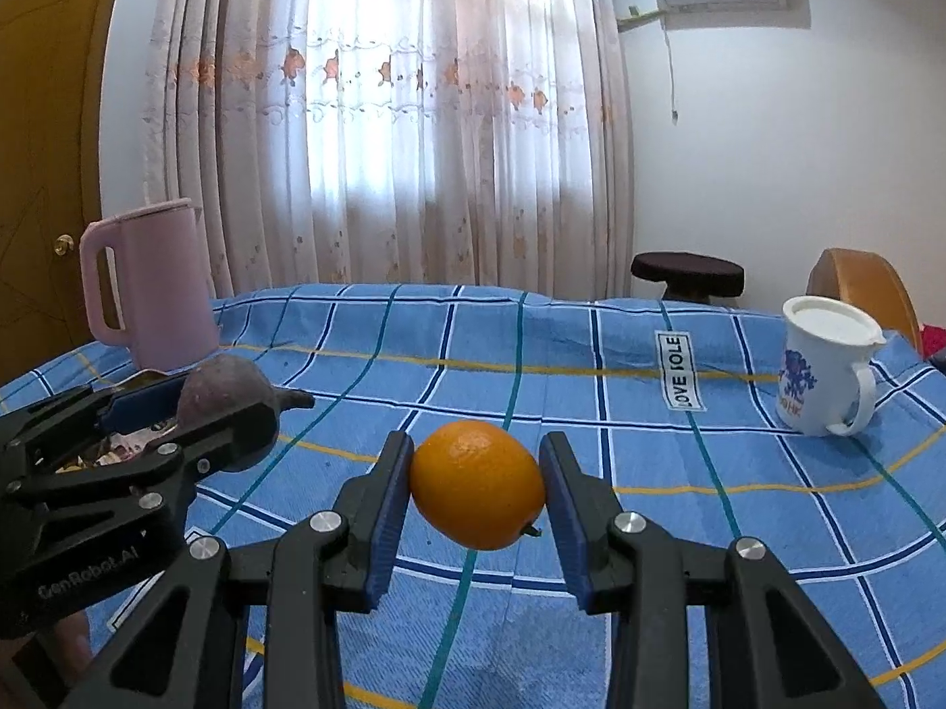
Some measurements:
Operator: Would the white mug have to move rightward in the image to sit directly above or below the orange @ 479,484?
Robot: no
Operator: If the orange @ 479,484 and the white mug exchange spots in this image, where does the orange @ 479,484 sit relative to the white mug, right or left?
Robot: right
